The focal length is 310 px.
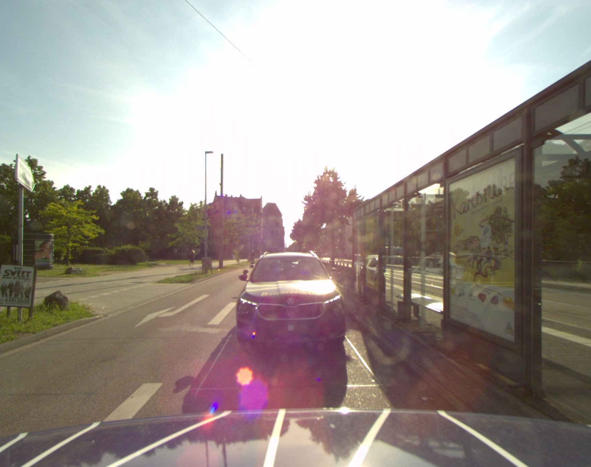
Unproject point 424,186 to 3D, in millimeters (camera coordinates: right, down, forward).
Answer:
(1894, -679, 4731)

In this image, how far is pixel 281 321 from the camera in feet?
13.8

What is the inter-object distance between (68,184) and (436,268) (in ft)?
160

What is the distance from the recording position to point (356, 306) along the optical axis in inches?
330

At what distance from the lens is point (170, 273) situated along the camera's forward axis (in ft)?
71.4

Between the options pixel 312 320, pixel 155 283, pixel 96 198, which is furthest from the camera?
pixel 96 198

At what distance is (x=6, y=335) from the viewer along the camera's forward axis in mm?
5554

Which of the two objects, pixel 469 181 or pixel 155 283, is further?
pixel 155 283

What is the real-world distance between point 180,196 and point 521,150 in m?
64.2

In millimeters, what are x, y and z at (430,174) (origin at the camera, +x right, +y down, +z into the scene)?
(1876, -806, 4490)

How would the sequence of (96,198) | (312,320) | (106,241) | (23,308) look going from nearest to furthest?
(312,320)
(23,308)
(96,198)
(106,241)

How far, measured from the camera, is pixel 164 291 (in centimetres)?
1297

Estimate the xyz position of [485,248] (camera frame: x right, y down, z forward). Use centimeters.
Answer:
(197, 17, 331)

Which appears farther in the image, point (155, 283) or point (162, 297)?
point (155, 283)

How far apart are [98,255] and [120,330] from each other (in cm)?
3406

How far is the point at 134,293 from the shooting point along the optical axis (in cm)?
1197

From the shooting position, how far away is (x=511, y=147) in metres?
2.96

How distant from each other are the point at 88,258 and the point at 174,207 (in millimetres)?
25891

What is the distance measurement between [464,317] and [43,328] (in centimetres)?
779

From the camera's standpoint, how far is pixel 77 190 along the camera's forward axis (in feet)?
145

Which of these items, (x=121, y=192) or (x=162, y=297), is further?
(x=121, y=192)

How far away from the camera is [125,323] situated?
7344 millimetres

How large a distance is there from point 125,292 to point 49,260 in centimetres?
1397
